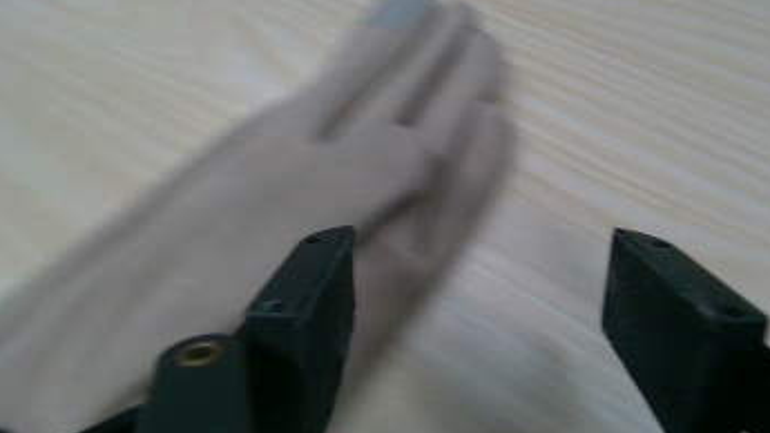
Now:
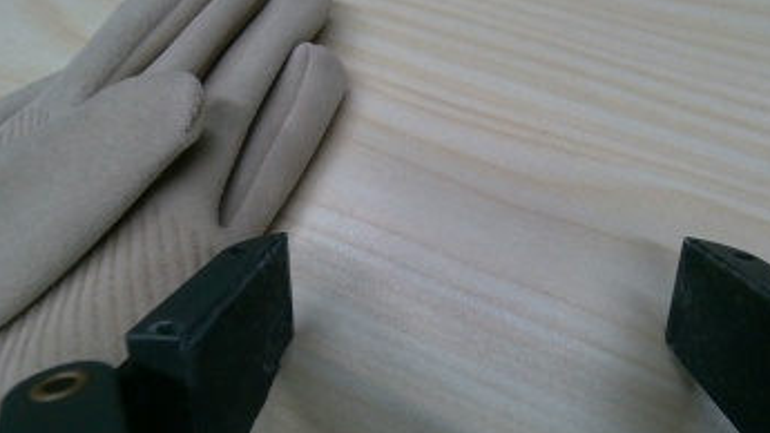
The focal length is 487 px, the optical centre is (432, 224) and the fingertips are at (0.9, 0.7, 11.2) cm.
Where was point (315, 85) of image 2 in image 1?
[493, 142]
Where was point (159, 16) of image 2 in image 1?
[370, 68]
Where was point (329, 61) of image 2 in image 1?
[500, 119]
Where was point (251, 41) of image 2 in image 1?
[440, 96]
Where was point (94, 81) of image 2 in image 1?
[324, 119]
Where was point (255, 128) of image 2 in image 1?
[441, 172]
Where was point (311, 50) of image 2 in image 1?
[486, 108]
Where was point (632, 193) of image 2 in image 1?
[754, 270]
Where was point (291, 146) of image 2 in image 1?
[470, 191]
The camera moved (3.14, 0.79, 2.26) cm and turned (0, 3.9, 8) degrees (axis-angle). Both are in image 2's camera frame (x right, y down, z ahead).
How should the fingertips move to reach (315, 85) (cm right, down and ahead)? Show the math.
Same point in image 1: (493, 142)
Lens distortion: small
Corrected for the turn = (493, 142) rotated by (0, -3.9, -8) degrees = (448, 137)
Parallax in x = 448 - 315 = 133 px
Pixels from centre = 448 - 432 = 16 px
Depth = (focal length * move right - pixels from centre * move ahead) / parallax = (487 * 3.14 - 16 * 2.26) / 133 = (1529.18 - 36.16) / 133 = 1493.02 / 133 = 11.2 cm
Right of the camera = (x - centre x) * depth / focal length = (315 - 432) * 11.2 / 487 = -2.7 cm
Down from the camera = (y - centre y) * depth / focal length = (85 - 224) * 11.2 / 487 = -3.2 cm
From the fingertips = (right, down, depth) - fingertips = (-2.7, -3.2, 11.2) - (0.9, 0.7, 11.2) = (-3.6, -3.9, 0.0) cm
Between the fingers? no
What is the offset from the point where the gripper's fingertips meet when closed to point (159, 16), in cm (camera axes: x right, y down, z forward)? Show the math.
Same point in image 1: (370, 68)
Lens distortion: small
Corrected for the turn = (370, 68) rotated by (0, -3.9, -8) degrees = (315, 79)
Parallax in x = 315 - 159 = 156 px
Pixels from centre = 315 - 432 = -117 px
Depth = (focal length * move right - pixels from centre * move ahead) / parallax = (487 * 3.14 - (-117) * 2.26) / 156 = (1529.18 - (-264.42)) / 156 = 1793.6 / 156 = 11.5 cm
Right of the camera = (x - centre x) * depth / focal length = (159 - 432) * 11.5 / 487 = -6.4 cm
Down from the camera = (y - centre y) * depth / focal length = (16 - 224) * 11.5 / 487 = -4.9 cm
From the fingertips = (right, down, depth) - fingertips = (-6.4, -4.9, 11.5) - (0.9, 0.7, 11.2) = (-7.3, -5.6, 0.3) cm
Between the fingers? no
